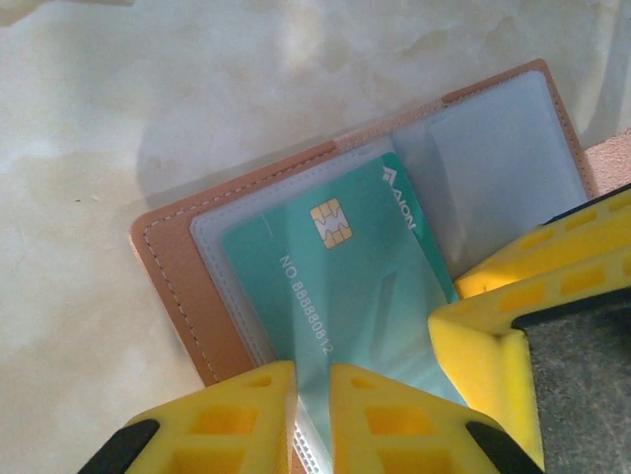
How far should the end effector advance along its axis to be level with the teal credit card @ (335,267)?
about 0.017 meters

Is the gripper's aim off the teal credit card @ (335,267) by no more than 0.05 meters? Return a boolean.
true

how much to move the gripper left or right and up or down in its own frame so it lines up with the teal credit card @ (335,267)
right by 0.006 meters, up by 0.022 meters

